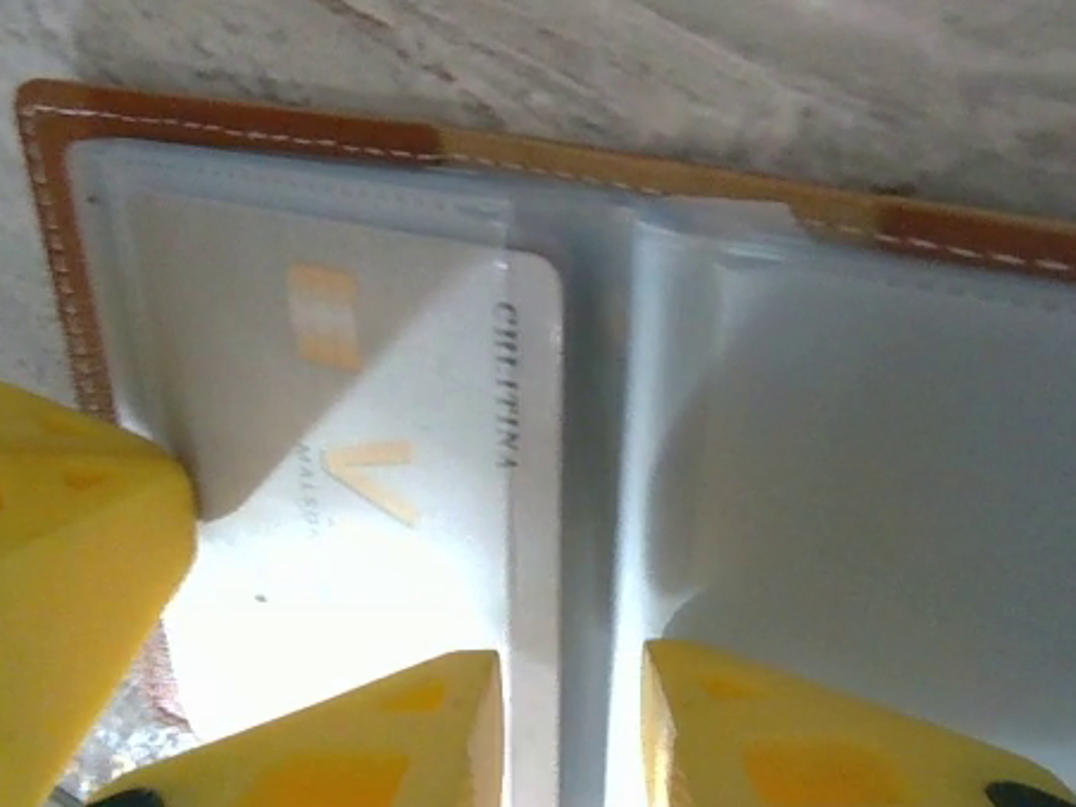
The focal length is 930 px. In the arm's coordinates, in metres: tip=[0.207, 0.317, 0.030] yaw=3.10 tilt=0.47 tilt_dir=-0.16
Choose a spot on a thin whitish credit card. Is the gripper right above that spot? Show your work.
Thin whitish credit card: at (355, 377)
Going straight down, the gripper lands at: (608, 636)
Gap right in the image ≈ -0.029 m
Gap up in the image ≈ 0.027 m
Image right, in the arm's axes = (cos(yaw), sin(yaw)) = (cos(3.10), sin(3.10)) = (-0.999, 0.042)
Image up, in the arm's axes = (-sin(yaw), cos(yaw)) = (-0.042, -0.999)
Move = gap right × image right + gap up × image up = -0.029 × (-0.999, 0.042) + 0.027 × (-0.042, -0.999) = (0.028, -0.028) m
Goal = tip + move = (0.207, 0.317) + (0.028, -0.028) = (0.235, 0.289) m
Length of the move = √(0.028² + (-0.028)²) = 0.040 m
Lined up (within 0.02 m)? 0.040 ≥ 0.02, so no
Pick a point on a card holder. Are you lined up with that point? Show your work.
Card holder: at (996, 496)
Going straight down, the gripper lands at: (608, 636)
Gap right in the image ≈ 0.035 m
Gap up in the image ≈ 0.025 m
Image right, in the arm's axes = (cos(yaw), sin(yaw)) = (cos(3.10), sin(3.10)) = (-0.999, 0.042)
Image up, in the arm's axes = (-sin(yaw), cos(yaw)) = (-0.042, -0.999)
Move = gap right × image right + gap up × image up = 0.035 × (-0.999, 0.042) + 0.025 × (-0.042, -0.999) = (-0.036, -0.024) m
Goal = tip + move = (0.207, 0.317) + (-0.036, -0.024) = (0.171, 0.293) m
Length of the move = √((-0.036)² + (-0.024)²) = 0.043 m
Lined up (within 0.02 m)? 0.043 ≥ 0.02, so no
